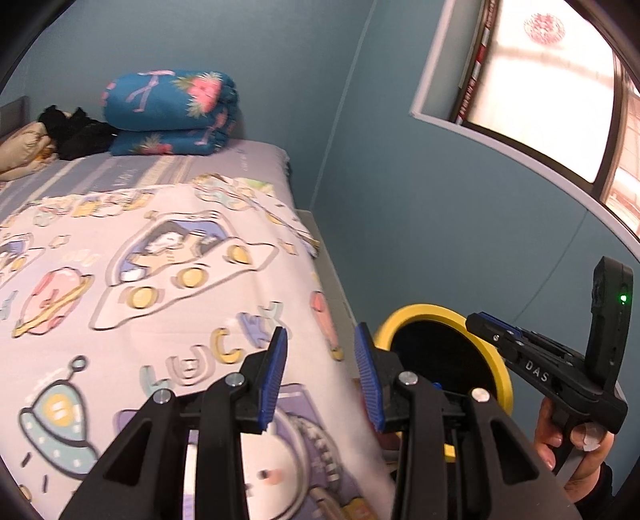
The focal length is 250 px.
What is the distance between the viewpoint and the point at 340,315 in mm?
1092

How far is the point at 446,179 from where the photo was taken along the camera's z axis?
59.0 centimetres

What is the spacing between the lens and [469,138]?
0.490 m

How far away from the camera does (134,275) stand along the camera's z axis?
0.319m

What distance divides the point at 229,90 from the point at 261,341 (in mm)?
1192

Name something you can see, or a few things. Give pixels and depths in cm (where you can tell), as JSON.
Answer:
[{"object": "window", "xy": [540, 92]}, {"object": "blue wall", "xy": [420, 200], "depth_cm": 70.1}, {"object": "folded blue blanket", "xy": [172, 112], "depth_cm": 72.7}, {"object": "cartoon-print sheet", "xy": [160, 280], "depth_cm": 32.7}]

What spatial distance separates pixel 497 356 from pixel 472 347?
0.184 feet

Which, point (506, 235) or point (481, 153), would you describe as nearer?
point (506, 235)

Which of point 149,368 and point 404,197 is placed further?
point 404,197

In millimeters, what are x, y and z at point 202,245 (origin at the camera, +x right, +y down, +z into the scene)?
(-212, -48, 407)

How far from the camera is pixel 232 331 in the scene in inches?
11.97

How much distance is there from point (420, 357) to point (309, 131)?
4.814 feet

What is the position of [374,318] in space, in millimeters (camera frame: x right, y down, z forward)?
(210, 180, 930)

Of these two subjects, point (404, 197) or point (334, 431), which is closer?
point (334, 431)

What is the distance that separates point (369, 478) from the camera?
0.220 meters

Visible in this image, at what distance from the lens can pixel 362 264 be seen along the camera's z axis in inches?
41.30

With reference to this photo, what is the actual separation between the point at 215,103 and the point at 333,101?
809mm

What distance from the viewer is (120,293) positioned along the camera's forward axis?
0.287m
